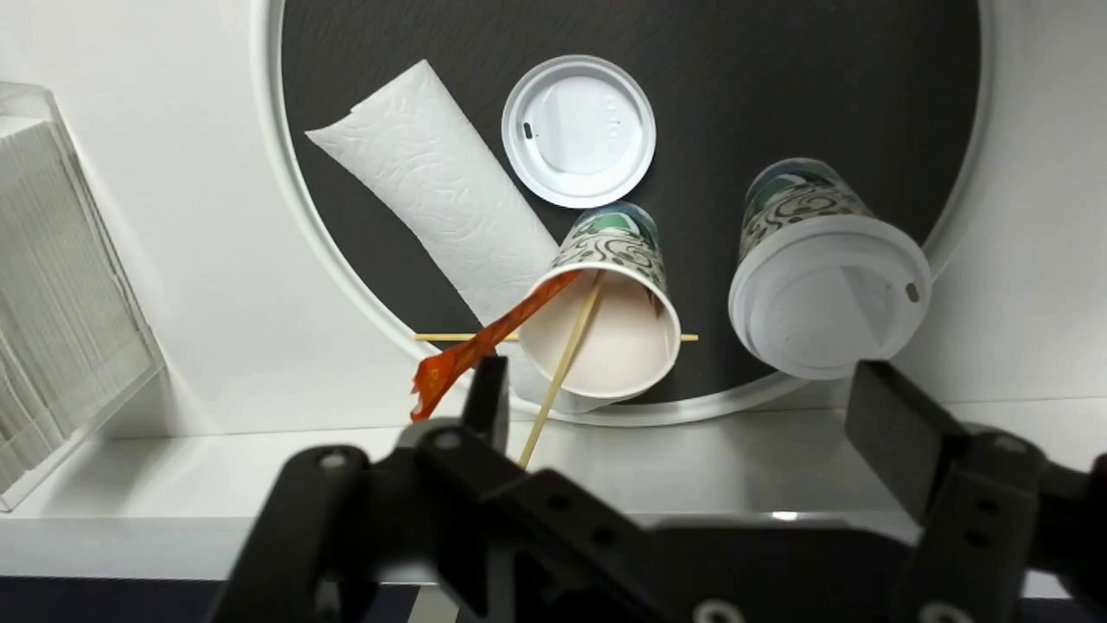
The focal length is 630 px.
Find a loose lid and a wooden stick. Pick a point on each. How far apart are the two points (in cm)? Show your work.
Loose lid: pixel (579, 131), depth ≈ 38.8 cm
Wooden stick: pixel (561, 370), depth ≈ 35.9 cm
Difference across the image ≈ 14.5 cm
Depth difference = 38.8 − 35.9 = 2.9 cm
Total distance = √(difference across the image² + depth difference²) = √(14.5² + 2.9²) = 14.8 cm
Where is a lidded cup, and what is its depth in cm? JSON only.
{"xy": [825, 265], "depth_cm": 28.1}
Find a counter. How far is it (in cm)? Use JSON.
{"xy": [200, 260], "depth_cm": 50.6}
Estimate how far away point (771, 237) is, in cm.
29.3
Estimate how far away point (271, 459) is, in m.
0.59
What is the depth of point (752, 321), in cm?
30.4
